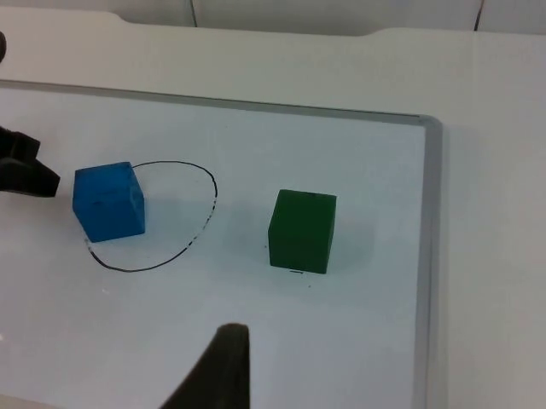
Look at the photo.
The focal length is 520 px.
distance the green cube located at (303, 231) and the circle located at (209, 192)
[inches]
That's roughly 5.6 in.
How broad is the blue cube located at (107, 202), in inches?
About 2.5 in, judging by the image.
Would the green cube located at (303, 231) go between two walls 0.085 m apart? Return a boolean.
true
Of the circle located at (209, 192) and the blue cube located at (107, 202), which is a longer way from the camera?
The circle.
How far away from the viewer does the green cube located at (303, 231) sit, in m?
Estimated at 0.408 m.
